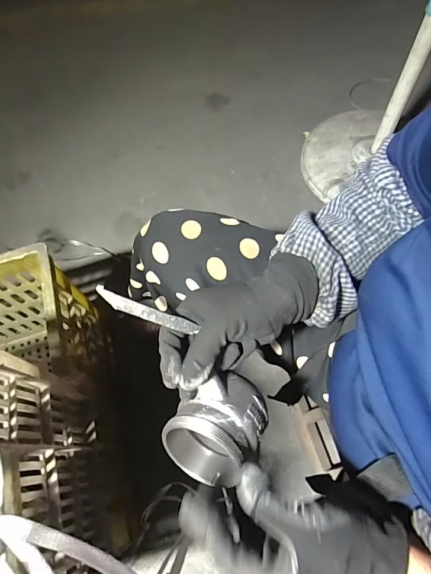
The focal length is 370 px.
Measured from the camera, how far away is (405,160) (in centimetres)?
33.0

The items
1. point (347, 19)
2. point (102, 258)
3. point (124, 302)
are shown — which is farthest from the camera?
point (347, 19)

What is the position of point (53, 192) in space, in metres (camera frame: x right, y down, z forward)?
(-0.468, -0.273, 1.065)

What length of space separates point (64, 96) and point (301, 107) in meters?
0.834

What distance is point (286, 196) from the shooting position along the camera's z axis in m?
1.049

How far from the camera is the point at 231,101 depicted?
119.7 centimetres

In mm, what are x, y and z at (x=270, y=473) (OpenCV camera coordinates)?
(114, 383, 756)

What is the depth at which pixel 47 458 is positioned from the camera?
374 millimetres

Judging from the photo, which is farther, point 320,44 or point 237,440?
point 320,44

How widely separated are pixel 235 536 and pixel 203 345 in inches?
6.86

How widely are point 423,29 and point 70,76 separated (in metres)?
1.134

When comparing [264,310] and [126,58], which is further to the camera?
[126,58]

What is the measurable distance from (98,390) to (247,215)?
2.012 ft

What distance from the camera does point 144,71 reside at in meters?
1.325

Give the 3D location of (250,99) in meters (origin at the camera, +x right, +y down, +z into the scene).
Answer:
(0.110, -0.598, 1.175)

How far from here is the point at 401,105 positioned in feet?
2.810

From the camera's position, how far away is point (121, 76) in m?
1.327

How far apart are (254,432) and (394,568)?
0.434 feet

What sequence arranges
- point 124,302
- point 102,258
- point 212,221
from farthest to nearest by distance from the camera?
1. point 102,258
2. point 212,221
3. point 124,302

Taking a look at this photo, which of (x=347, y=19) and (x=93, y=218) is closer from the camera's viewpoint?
(x=93, y=218)

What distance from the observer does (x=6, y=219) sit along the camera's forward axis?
1034 millimetres

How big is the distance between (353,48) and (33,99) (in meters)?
1.203

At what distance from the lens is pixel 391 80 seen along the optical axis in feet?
3.985
